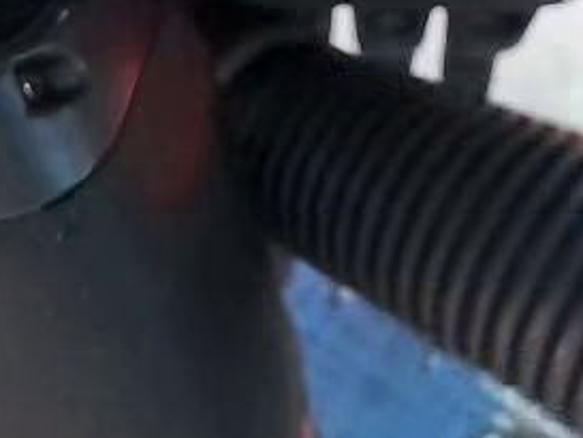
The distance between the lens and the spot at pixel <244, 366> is 7cm.
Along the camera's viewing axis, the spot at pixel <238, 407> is 7cm out.
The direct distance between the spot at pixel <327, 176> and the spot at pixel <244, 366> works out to 2cm.
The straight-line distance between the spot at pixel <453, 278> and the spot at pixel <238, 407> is 3cm.
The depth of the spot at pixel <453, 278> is 6cm.
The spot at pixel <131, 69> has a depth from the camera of 6cm.
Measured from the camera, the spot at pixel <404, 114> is 7cm away.
